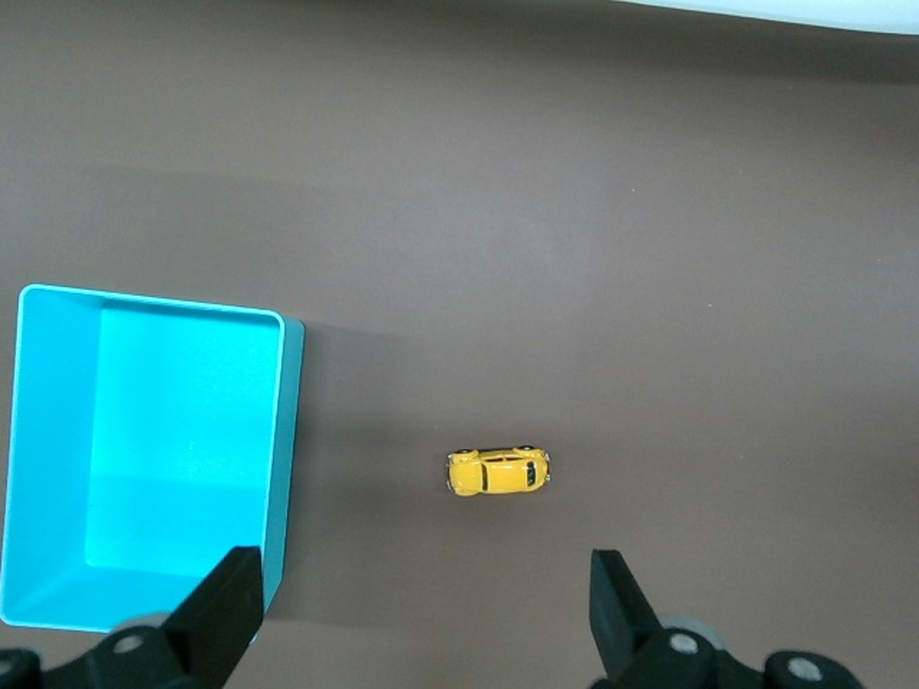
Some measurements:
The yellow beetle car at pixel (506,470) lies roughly 42.6 centimeters from the fingertips.
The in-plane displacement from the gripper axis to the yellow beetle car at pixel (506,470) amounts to 5.4 centimeters to the right and 9.9 centimeters down.
